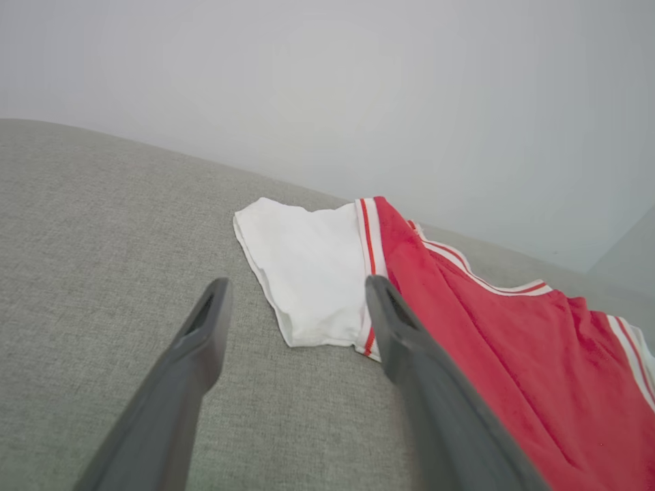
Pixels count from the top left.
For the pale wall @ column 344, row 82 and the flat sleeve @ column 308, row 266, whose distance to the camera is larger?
the pale wall
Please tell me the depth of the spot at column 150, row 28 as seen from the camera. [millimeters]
379 millimeters
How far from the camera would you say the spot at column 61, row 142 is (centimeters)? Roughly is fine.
30 centimeters
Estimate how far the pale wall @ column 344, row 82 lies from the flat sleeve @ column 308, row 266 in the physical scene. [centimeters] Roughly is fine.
31 centimeters
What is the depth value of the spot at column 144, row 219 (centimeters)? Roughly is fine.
24 centimeters
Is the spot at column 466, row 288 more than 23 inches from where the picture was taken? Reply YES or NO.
NO
